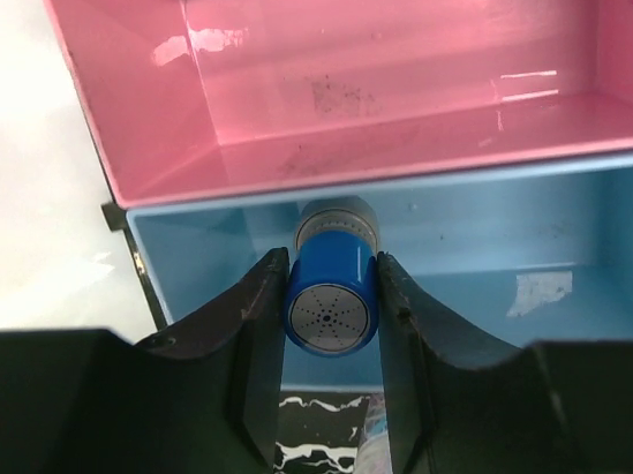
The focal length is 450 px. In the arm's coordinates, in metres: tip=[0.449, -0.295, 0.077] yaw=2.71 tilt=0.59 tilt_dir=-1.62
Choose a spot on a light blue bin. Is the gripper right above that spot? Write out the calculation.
Light blue bin: pixel (586, 248)
Where the gripper would land: (334, 262)
Offset right in the image: about 0.094 m
Offset up in the image: about -0.010 m (as if seen from straight overhead; perspective puts the point's pixel above the landing spot)
Image right, in the arm's axes = (cos(yaw), sin(yaw)) = (cos(2.71), sin(2.71)) = (-0.908, 0.418)
Image up, in the arm's axes = (-sin(yaw), cos(yaw)) = (-0.418, -0.908)
Move = offset right * image right + offset up * image up = 0.094 * (-0.908, 0.418) + (-0.010) * (-0.418, -0.908) = (-0.081, 0.048) m
New position = tip + move = (0.449, -0.295) + (-0.081, 0.048) = (0.368, -0.247) m
Distance to move = sqrt((-0.081)^2 + 0.048^2) = 0.094 m
Lined up (within 0.02 m)? 0.094 >= 0.02, so no
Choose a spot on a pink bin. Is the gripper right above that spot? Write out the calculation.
Pink bin: pixel (245, 55)
Where the gripper would land: (334, 262)
Offset right in the image: about -0.053 m
Offset up in the image: about 0.064 m
Image right, in the arm's axes = (cos(yaw), sin(yaw)) = (cos(2.71), sin(2.71)) = (-0.908, 0.418)
Image up, in the arm's axes = (-sin(yaw), cos(yaw)) = (-0.418, -0.908)
Move = offset right * image right + offset up * image up = -0.053 * (-0.908, 0.418) + 0.064 * (-0.418, -0.908) = (0.021, -0.080) m
New position = tip + move = (0.449, -0.295) + (0.021, -0.080) = (0.470, -0.375) m
Distance to move = sqrt(0.021^2 + (-0.080)^2) = 0.083 m
Lined up (within 0.02 m)? 0.083 >= 0.02, so no
